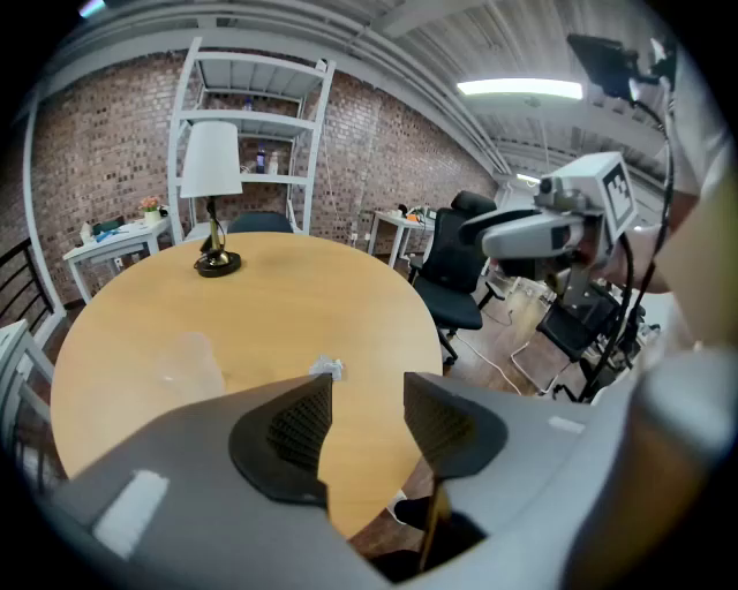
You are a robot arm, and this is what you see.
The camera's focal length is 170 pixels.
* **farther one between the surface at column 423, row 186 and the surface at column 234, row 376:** the surface at column 423, row 186
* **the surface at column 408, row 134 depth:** 6 feet
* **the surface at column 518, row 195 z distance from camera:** 13 feet
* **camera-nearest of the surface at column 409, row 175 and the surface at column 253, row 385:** the surface at column 253, row 385
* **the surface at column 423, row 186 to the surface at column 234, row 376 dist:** 11 feet
